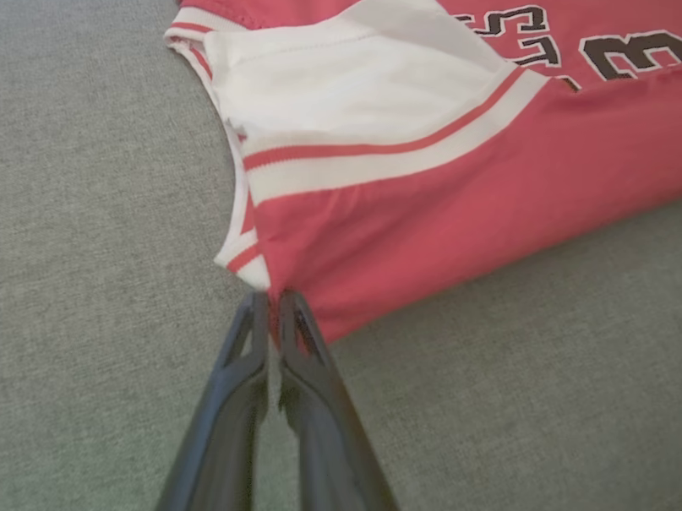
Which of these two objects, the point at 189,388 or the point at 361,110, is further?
the point at 361,110

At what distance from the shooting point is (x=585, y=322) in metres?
0.169

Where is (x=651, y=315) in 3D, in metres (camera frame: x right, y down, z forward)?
(0.122, 0.024, 0.179)

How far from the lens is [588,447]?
0.149 metres

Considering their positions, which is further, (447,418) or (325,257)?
(447,418)

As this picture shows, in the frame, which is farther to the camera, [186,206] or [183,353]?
[186,206]

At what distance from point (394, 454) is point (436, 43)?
0.539 feet

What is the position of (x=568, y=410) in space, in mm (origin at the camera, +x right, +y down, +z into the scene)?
(78, 54, 153)

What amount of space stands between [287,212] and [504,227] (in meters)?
0.083

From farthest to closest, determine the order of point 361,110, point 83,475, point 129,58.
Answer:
point 129,58 → point 361,110 → point 83,475

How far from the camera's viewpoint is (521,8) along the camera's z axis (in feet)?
0.846

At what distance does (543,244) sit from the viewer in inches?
6.41

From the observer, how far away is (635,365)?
0.550 feet

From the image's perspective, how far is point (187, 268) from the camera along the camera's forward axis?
139 millimetres

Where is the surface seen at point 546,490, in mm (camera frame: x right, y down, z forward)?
(66, 76, 139)

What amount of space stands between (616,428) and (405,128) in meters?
0.129

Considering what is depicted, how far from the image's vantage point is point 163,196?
150 millimetres

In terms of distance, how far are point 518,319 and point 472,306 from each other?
1.8 centimetres

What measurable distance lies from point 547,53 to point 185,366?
23.9cm

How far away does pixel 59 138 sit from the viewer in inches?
6.05

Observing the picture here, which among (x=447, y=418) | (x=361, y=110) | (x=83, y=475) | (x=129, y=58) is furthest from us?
(x=129, y=58)

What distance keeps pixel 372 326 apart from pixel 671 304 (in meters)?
0.128

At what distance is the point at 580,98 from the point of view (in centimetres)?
19.9
